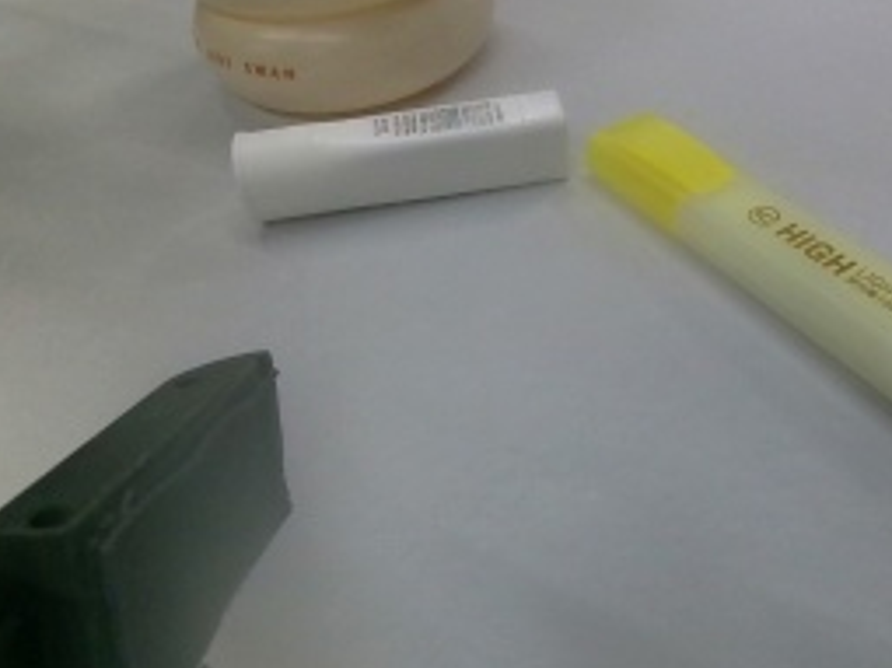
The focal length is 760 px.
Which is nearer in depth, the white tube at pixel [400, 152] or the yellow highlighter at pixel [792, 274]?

The yellow highlighter.

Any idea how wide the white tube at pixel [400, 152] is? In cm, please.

Around 2.3 centimetres across.

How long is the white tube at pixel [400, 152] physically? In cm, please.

About 8.6 centimetres, I think.

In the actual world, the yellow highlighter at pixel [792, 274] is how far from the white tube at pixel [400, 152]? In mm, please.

Straight line: 103 millimetres.

